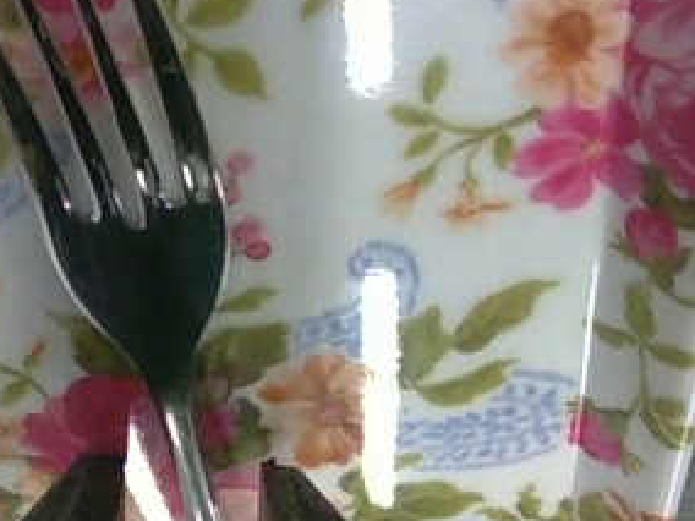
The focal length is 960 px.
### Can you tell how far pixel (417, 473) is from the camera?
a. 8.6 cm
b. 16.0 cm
b

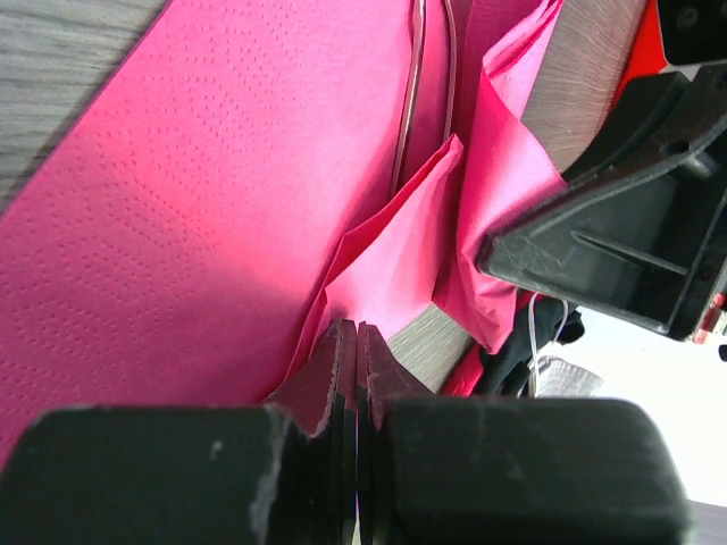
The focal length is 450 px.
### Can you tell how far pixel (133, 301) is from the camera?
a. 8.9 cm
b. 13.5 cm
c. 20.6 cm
a

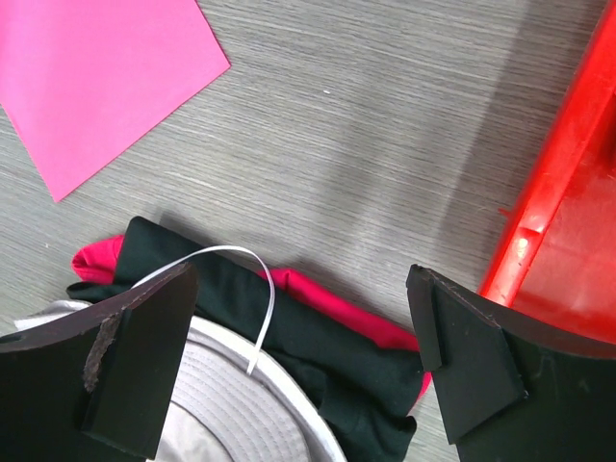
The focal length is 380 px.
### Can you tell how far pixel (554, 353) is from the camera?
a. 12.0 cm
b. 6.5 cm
b

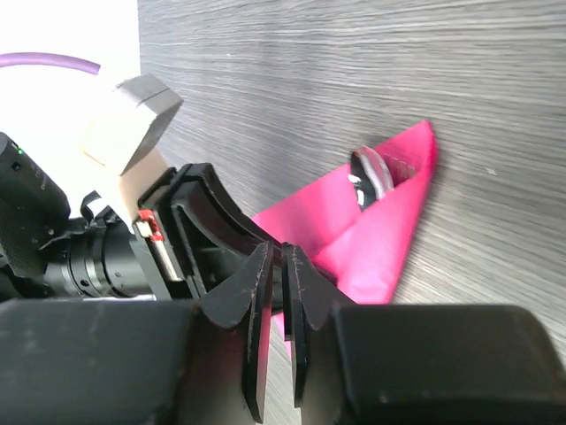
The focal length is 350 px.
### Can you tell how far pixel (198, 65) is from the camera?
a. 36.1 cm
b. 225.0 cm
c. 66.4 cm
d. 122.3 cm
a

